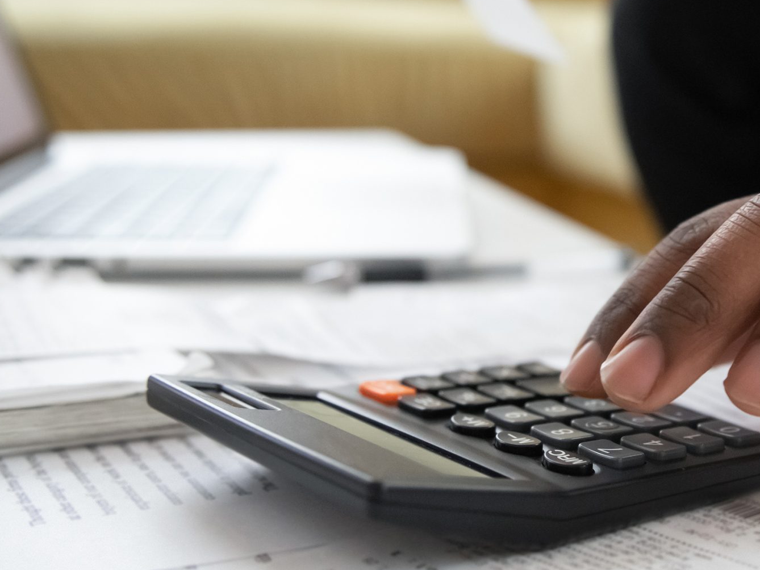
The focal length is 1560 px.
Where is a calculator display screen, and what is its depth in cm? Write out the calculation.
Pixel: (380, 437)
Edge pixels: (278, 398), (486, 476)
Size in pixels = √((486 − 278)² + (476 − 398)²) = 222 px
Physical size ≈ 5.2 cm
Depth = focal length × physical size / size in pixels = 1560 × 5.2 / 222 = 36.5 cm
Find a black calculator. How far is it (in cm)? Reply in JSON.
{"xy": [480, 450], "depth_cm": 36.1}
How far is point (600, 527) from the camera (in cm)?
34.3
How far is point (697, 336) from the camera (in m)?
0.358
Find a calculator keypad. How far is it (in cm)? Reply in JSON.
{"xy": [563, 421], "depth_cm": 38.1}
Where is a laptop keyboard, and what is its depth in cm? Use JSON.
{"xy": [138, 204], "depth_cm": 68.5}
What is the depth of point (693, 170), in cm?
85.9
